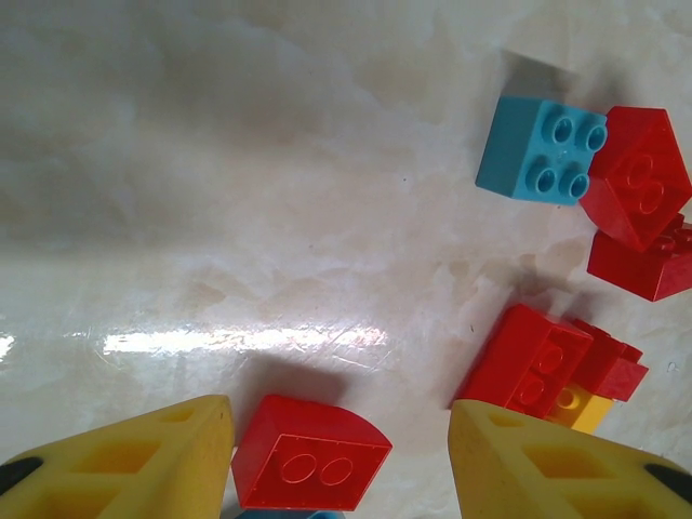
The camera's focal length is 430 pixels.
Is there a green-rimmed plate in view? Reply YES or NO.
NO

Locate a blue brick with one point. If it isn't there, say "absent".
x=541, y=149

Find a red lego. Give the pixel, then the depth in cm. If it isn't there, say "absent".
x=311, y=454, 14.5cm

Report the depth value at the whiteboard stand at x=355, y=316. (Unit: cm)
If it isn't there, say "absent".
absent

